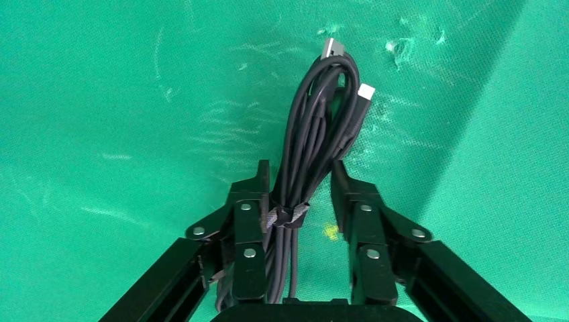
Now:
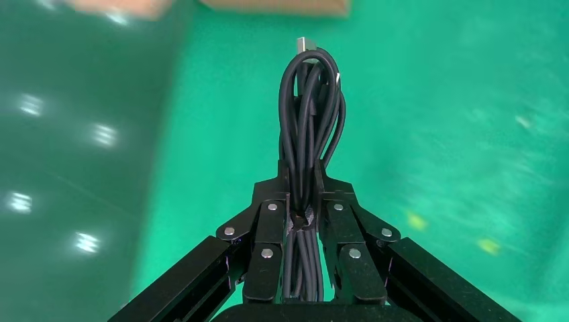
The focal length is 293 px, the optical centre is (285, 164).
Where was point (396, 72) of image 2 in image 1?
out of view
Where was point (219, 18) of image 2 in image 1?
out of view
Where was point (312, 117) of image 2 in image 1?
moved
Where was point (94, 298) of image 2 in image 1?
out of view
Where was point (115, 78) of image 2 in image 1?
out of view
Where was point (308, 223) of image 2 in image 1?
moved
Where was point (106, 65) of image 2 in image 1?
out of view
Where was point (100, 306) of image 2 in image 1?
out of view
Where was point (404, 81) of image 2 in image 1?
out of view
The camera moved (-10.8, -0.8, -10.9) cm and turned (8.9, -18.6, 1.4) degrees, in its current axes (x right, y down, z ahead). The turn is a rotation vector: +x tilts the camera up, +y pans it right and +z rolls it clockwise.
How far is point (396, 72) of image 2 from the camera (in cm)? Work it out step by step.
In image 1: out of view, so can't triangulate
Depth by eye ≈ 28.9 cm
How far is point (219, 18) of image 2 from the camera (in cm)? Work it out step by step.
In image 1: out of view, so can't triangulate
Depth by eye ≈ 35.1 cm
